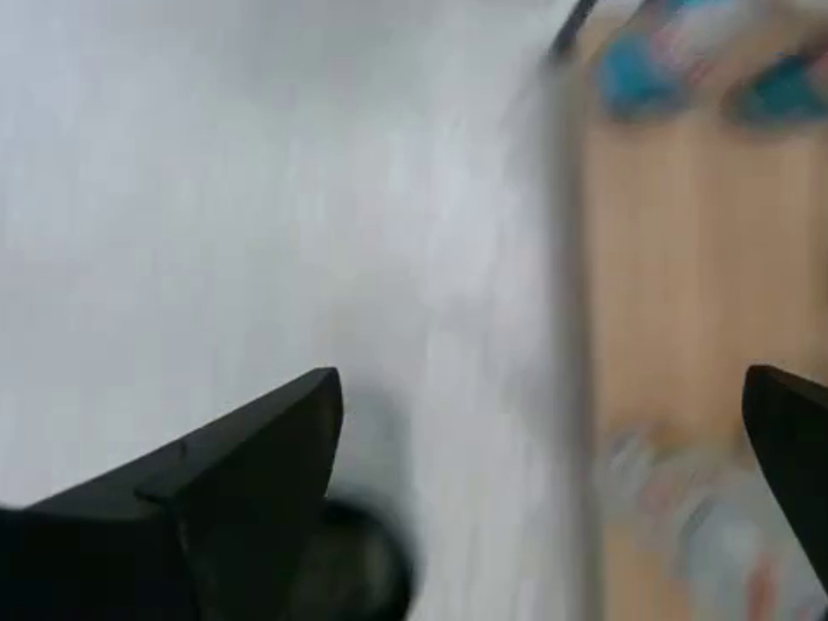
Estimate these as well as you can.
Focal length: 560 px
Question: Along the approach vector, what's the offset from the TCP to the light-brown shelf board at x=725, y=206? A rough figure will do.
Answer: About 20 cm.

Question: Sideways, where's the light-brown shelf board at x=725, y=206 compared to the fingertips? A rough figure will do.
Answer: Should be 11 cm right.

